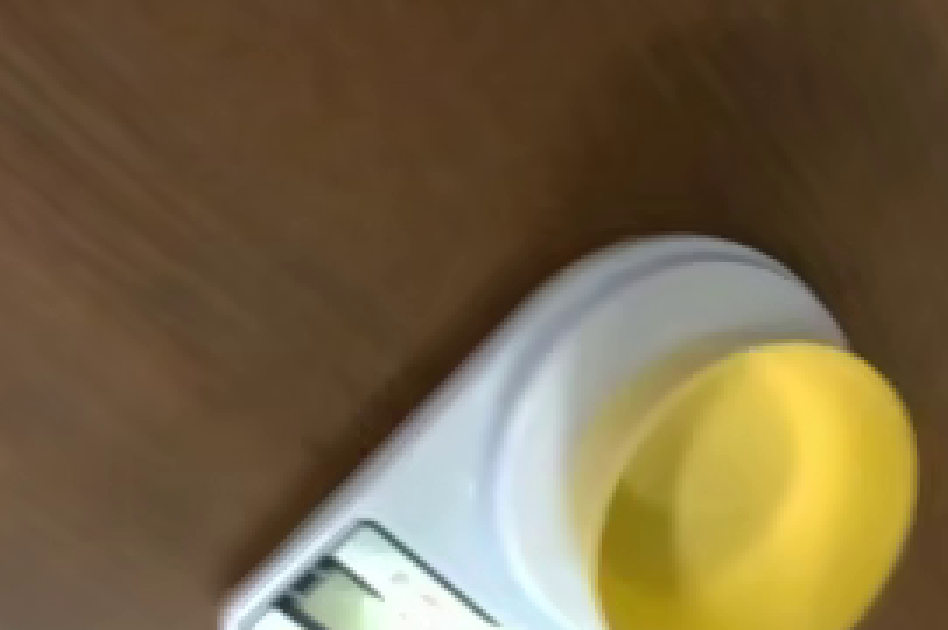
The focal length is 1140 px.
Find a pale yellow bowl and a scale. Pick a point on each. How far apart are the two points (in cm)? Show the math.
Pale yellow bowl: at (750, 460), depth: about 40.0 cm
Scale: at (414, 614), depth: about 38.2 cm
Difference across the image: about 12.6 cm
Depth difference = 40.0 - 38.2 = 1.8 cm
Straight-line distance = sqrt(difference across the image^2 + depth difference^2) = sqrt(12.6^2 + 1.8^2) = 12.7 cm
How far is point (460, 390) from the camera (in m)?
0.366
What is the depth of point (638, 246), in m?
0.380
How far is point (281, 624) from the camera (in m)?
0.366
